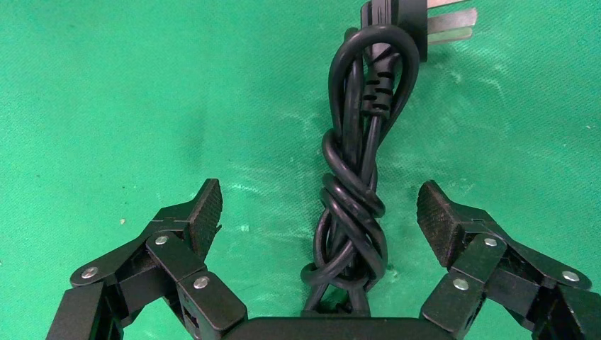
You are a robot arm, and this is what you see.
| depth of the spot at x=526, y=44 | 0.146m |
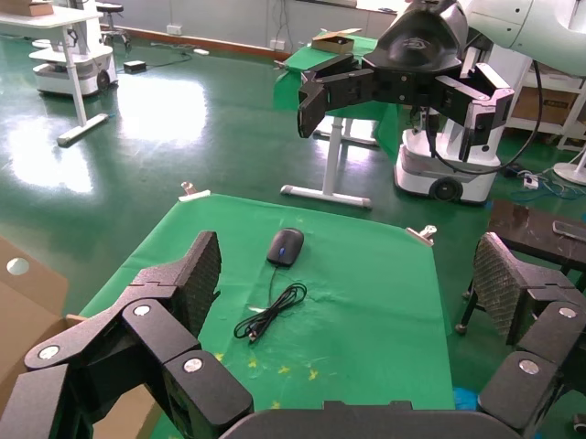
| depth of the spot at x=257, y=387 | 0.563m |
